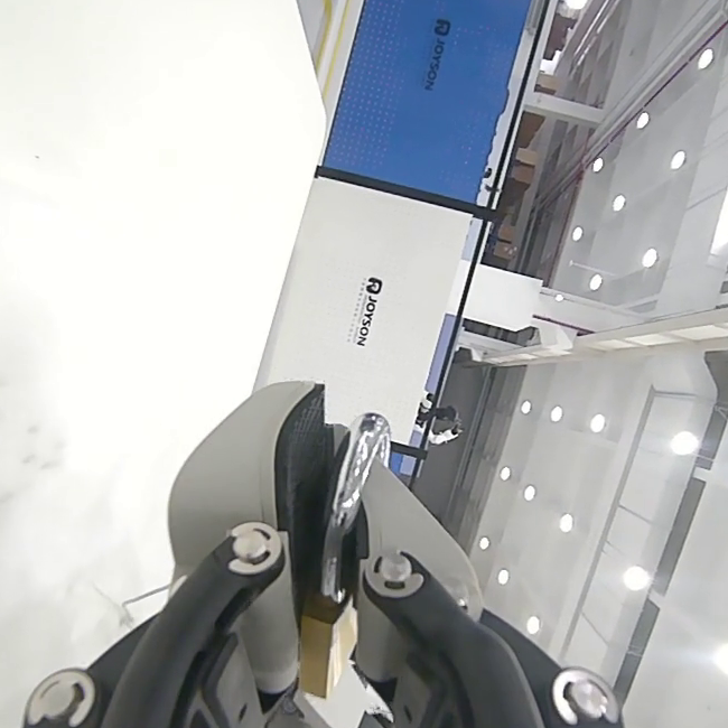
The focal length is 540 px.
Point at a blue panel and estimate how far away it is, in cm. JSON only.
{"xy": [423, 71], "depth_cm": 292.2}
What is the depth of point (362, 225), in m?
3.152
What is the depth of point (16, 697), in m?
0.297
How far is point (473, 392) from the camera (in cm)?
793.9
